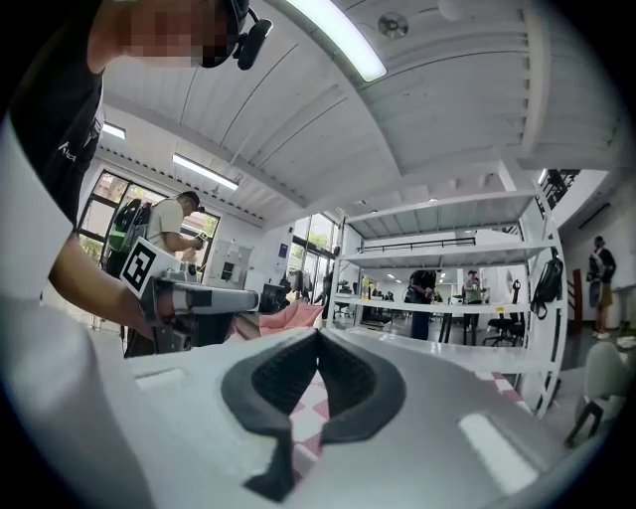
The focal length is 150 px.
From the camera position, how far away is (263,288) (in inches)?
172.32

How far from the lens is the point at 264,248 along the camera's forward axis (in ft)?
15.732

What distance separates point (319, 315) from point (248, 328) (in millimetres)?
1933

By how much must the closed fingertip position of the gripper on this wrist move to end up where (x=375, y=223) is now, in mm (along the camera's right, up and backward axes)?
(654, 434, -1565)

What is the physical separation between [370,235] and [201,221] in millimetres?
4594

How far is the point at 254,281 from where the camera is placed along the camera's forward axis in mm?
4178

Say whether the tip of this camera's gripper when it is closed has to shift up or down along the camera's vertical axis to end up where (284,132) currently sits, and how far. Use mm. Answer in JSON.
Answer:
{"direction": "up", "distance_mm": 1772}

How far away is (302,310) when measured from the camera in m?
2.340

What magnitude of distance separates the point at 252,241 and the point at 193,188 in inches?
91.98

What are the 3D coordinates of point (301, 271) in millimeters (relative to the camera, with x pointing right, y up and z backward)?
(-713, -636, -5814)

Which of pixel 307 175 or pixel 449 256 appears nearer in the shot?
pixel 449 256

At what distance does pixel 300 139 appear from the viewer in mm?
1819

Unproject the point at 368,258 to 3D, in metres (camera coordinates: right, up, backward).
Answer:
(0.486, -0.033, -1.465)

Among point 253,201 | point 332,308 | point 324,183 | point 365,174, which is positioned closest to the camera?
point 332,308

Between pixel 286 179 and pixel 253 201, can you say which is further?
pixel 253 201

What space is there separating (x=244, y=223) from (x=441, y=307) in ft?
16.128

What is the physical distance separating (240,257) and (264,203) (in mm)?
1651

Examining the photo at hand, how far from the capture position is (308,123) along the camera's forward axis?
1.562m

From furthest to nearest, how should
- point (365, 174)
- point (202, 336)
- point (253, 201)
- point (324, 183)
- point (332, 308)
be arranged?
point (253, 201), point (324, 183), point (365, 174), point (332, 308), point (202, 336)

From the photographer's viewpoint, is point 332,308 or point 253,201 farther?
point 253,201

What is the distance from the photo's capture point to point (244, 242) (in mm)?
4280

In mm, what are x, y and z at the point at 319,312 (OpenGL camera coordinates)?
(-5, -842, -2133)

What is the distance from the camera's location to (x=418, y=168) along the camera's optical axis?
179.7 cm

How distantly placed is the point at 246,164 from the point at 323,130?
1520 millimetres

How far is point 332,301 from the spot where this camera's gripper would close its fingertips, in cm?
148.4

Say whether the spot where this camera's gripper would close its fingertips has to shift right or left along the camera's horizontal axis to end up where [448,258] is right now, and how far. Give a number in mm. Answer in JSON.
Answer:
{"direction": "right", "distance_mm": 1195}

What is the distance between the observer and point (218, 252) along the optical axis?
350.6 centimetres
